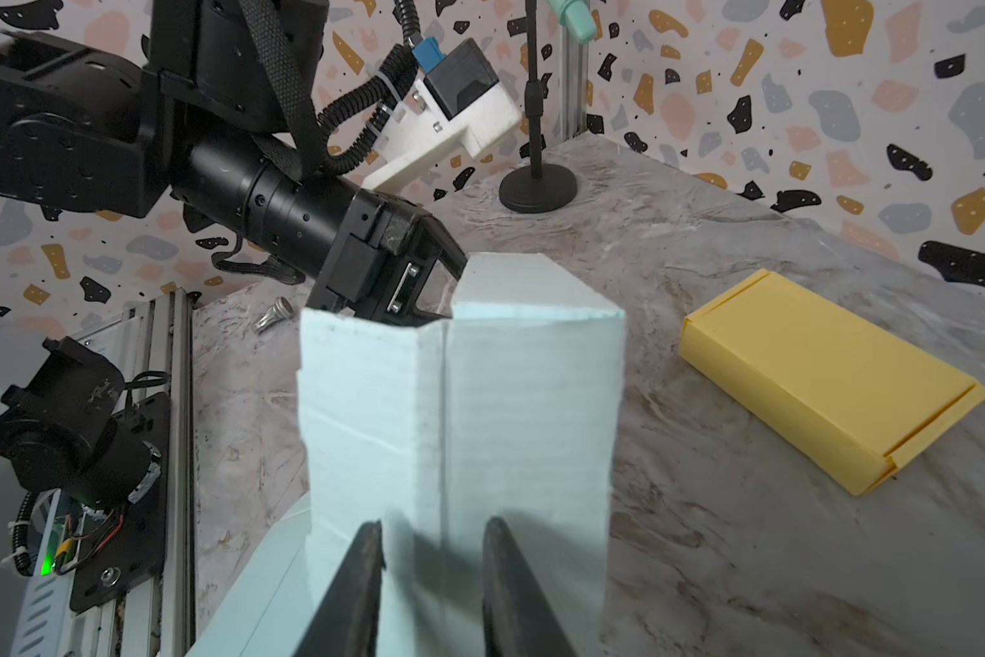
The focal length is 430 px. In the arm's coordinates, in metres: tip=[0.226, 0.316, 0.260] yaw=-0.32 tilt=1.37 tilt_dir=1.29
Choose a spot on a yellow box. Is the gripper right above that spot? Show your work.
Yellow box: pixel (848, 390)
Spot straight below the gripper: (427, 542)
Offset right in the image ≈ 0.268 m
Offset up in the image ≈ 0.155 m
Image right, in the arm's axes = (cos(yaw), sin(yaw)) = (cos(-0.32), sin(-0.32)) = (0.949, -0.315)
Image up, in the arm's axes = (-sin(yaw), cos(yaw)) = (0.315, 0.949)
Move = offset right × image right + offset up × image up = 0.268 × (0.949, -0.315) + 0.155 × (0.315, 0.949) = (0.303, 0.063) m
Target = tip + move = (0.226, 0.316) + (0.303, 0.063) = (0.529, 0.379) m
Distance to move = √(0.303² + 0.063²) = 0.309 m
Lined up (within 0.02 m)? 0.309 ≥ 0.02, so no
